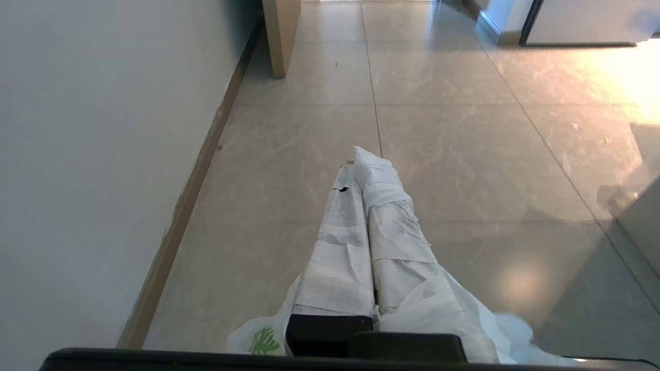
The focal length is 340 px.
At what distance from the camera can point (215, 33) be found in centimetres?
126.1

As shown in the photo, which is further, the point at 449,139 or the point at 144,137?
the point at 449,139

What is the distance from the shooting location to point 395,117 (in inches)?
52.58

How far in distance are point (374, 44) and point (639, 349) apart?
1.625 m

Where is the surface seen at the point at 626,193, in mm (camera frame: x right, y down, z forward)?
(938, 11, 1046)

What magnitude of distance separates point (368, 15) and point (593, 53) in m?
1.237

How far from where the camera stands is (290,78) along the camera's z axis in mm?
1561

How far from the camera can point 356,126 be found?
1.301m

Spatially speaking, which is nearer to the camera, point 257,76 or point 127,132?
point 127,132

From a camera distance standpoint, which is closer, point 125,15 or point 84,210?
point 84,210

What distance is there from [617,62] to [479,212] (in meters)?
1.347

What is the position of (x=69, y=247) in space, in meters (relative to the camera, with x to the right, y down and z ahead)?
(-0.445, 0.099, 0.566)

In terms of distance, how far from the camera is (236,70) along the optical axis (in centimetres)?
149.8

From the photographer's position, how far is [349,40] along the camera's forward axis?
183.4 cm

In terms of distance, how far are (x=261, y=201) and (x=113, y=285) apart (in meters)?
0.461

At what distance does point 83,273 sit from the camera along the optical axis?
0.597 meters

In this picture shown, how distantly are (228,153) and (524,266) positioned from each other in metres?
0.994

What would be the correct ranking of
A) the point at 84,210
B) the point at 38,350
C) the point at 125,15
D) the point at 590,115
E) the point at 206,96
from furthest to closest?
1. the point at 590,115
2. the point at 206,96
3. the point at 125,15
4. the point at 84,210
5. the point at 38,350

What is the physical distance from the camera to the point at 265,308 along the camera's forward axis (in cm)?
81.0

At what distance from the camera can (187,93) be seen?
3.351 ft

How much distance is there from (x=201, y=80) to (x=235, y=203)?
44.6cm

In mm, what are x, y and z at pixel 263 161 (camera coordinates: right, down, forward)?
(-234, -101, 1172)

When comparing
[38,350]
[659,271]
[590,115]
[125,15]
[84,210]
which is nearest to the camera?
[38,350]
